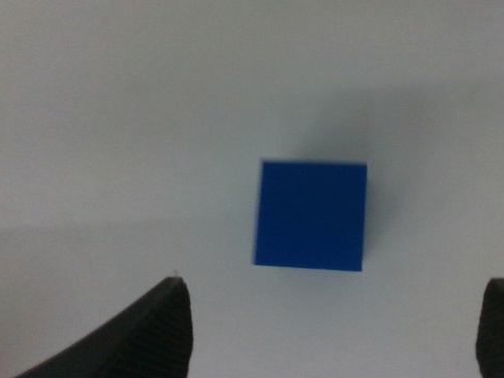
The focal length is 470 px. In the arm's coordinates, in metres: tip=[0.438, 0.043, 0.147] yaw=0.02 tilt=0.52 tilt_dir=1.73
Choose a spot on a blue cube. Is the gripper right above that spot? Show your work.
Blue cube: pixel (313, 192)
Spot straight below the gripper: (339, 292)
Error right in the picture: about -0.011 m
Error up in the picture: about 0.047 m
Picture right, in the arm's axes = (cos(yaw), sin(yaw)) = (cos(0.02), sin(0.02)) = (1.000, 0.020)
Picture up, in the arm's axes = (-sin(yaw), cos(yaw)) = (-0.020, 1.000)
Move = error right * picture right + error up * picture up = -0.011 * (1.000, 0.020) + 0.047 * (-0.020, 1.000) = (-0.012, 0.047) m
Target = tip + move = (0.438, 0.043) + (-0.012, 0.047) = (0.426, 0.090) m
Length of the move = sqrt((-0.012)^2 + 0.047^2) = 0.049 m
Lined up (within 0.02 m)? 0.049 >= 0.02, so no
